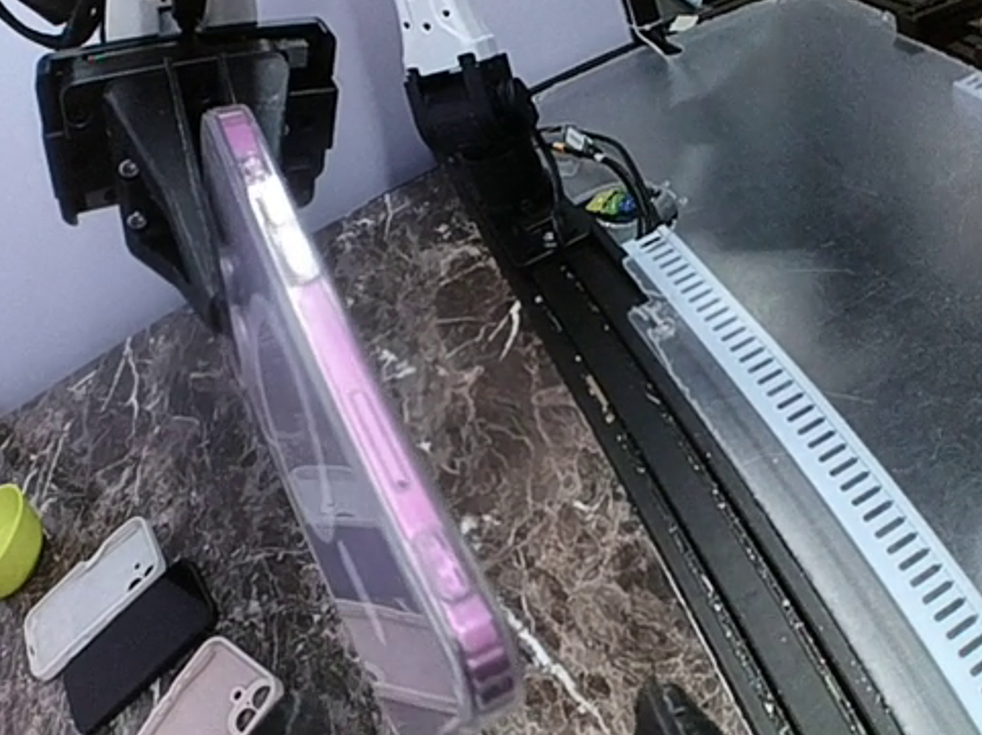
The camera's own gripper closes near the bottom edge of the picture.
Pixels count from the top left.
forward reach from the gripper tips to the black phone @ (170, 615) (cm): 25.7
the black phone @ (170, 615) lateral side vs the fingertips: left
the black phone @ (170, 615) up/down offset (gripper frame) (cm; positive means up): -25.4
